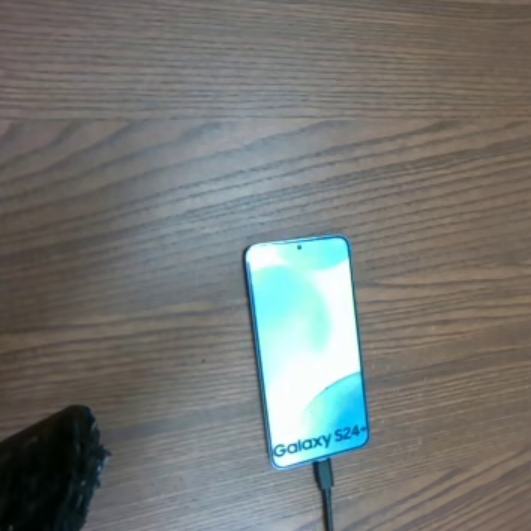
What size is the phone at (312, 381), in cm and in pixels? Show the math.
Physical size ≈ 15.7 cm
Opposite edges: (295, 239), (322, 458)
Apparent size = √((322 − 295)² + (458 − 239)²) = 221 px
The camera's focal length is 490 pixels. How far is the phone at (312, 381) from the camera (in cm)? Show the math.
Depth = focal length × physical size / apparent size = 490 × 15.7 / 221 = 34.8 cm
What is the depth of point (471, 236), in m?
0.40
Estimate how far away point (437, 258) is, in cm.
38.7
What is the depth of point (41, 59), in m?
0.29
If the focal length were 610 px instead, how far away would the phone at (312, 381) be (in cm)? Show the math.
Depth = focal length × physical size / apparent size = 610 × 15.7 / 221 = 43.3 cm
